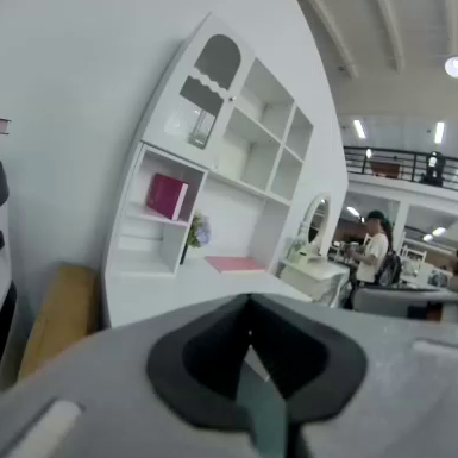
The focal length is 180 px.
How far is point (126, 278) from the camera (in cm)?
60.4
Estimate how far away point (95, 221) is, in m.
0.688
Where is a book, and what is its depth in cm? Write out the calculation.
Pixel: (168, 196)
Endpoints: (158, 214), (171, 178)
Span in pixels = sqrt((171 - 158)**2 + (214 - 178)**2) = 38 px
Physical span ~ 16.7 cm
Distance from the camera = focal length * physical span / span in pixels = 180 * 16.7 / 38 = 79.1 cm
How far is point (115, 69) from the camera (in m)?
0.574
